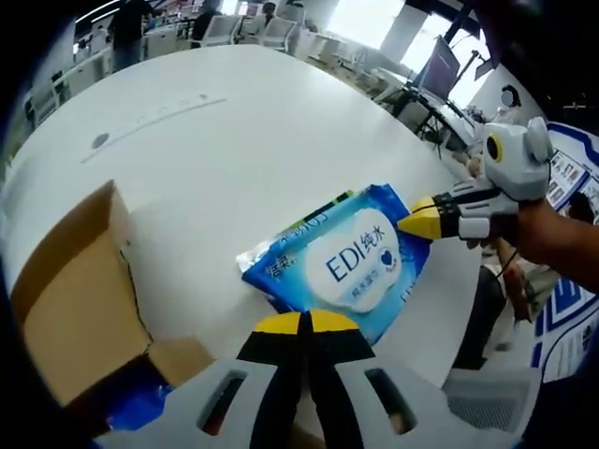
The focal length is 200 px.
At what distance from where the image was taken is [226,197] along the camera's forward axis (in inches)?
7.58

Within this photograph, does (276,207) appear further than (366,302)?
Yes

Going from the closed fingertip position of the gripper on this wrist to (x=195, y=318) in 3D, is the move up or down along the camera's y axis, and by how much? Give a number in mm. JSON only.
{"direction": "down", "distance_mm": 27}

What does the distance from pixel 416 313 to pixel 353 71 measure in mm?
4563

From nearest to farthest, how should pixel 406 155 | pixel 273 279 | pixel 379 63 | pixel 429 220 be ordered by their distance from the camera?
pixel 273 279
pixel 429 220
pixel 406 155
pixel 379 63

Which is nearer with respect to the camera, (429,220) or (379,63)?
(429,220)

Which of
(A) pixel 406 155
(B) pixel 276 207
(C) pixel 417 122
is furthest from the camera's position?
(C) pixel 417 122

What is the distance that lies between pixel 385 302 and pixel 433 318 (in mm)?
122

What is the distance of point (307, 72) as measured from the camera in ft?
1.653

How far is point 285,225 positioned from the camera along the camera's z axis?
0.198m

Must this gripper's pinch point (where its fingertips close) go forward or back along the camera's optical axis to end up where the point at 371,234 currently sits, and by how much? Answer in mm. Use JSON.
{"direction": "forward", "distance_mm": 42}

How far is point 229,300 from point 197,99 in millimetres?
349

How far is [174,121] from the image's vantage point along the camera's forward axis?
0.751 ft

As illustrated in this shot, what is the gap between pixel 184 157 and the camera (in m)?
0.202

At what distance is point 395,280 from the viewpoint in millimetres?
158

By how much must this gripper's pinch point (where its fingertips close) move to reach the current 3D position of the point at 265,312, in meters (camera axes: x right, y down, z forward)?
(-0.032, 0.024, 0.025)

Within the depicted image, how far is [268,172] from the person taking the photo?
0.227 m

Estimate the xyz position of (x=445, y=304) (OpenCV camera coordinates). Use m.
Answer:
(0.195, 0.115, 0.210)

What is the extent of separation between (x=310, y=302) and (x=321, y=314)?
0.018 meters

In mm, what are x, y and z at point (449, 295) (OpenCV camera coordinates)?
(209, 106, 219)

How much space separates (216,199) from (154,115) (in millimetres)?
234

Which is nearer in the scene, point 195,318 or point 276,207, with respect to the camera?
point 195,318

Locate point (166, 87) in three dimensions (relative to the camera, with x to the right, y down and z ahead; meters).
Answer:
(-0.315, -0.303, 0.277)

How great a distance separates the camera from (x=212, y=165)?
0.208 meters

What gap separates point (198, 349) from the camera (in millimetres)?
115

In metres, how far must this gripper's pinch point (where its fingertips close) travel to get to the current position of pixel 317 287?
0.013

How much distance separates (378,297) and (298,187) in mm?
149
